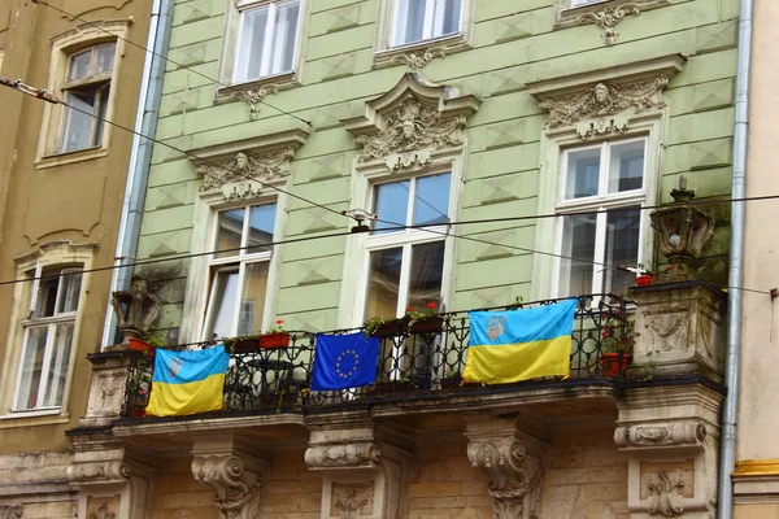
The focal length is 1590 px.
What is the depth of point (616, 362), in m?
15.641
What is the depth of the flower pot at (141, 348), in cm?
1964.1
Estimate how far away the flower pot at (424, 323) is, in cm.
1717.2
